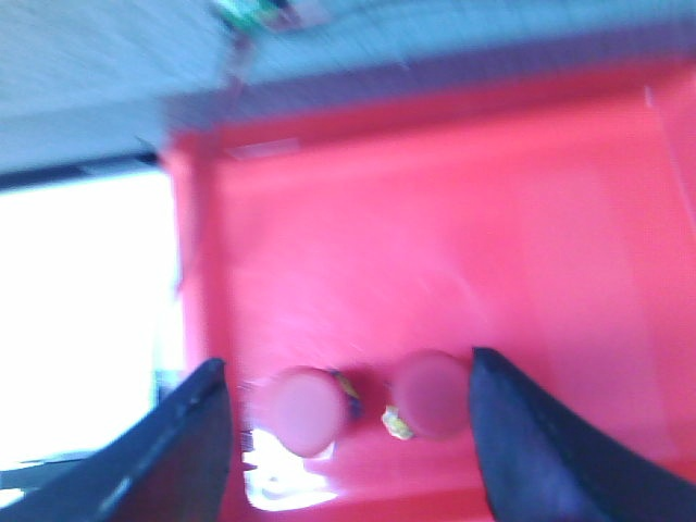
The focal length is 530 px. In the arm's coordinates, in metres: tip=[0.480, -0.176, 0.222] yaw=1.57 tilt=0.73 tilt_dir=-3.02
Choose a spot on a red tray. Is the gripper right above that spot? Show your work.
Red tray: at (450, 222)
Going straight down, the gripper lands at: (391, 426)
Offset right in the image: about 0.043 m
Offset up in the image: about 0.119 m
Image right, in the arm's axes = (cos(yaw), sin(yaw)) = (cos(1.57), sin(1.57)) = (0.001, 1.000)
Image up, in the arm's axes = (-sin(yaw), cos(yaw)) = (-1.000, 0.001)
Move = offset right * image right + offset up * image up = 0.043 * (0.001, 1.000) + 0.119 * (-1.000, 0.001) = (-0.119, 0.043) m
Goal = tip + move = (0.480, -0.176) + (-0.119, 0.043) = (0.361, -0.133) m
Length of the move = sqrt((-0.119)^2 + 0.043^2) = 0.127 m
Lined up (within 0.02 m)? 0.127 >= 0.02, so no
